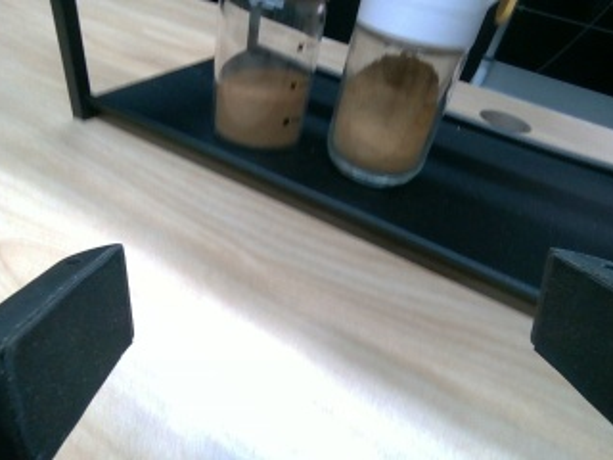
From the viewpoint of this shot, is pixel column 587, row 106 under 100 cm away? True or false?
False.
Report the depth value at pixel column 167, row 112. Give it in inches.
10.1 in.
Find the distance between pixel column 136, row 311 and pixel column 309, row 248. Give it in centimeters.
8.1 cm.
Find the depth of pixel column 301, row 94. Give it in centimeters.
23.3 cm.
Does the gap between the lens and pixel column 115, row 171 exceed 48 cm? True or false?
False.
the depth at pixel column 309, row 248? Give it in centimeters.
19.3 cm.
